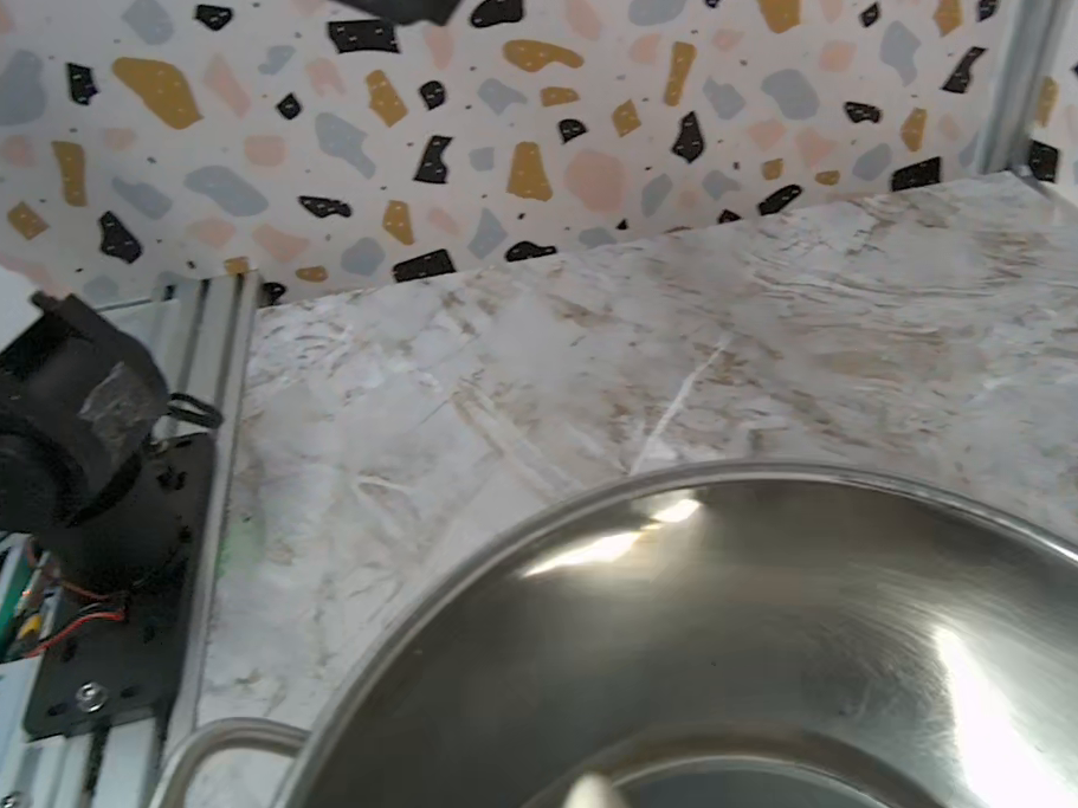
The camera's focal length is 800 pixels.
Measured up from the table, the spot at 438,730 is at 14 centimetres.
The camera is 35 centimetres above the table.
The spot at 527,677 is 12 centimetres above the table.
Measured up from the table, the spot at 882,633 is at 12 centimetres.
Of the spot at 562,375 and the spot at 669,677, the spot at 562,375 is lower.
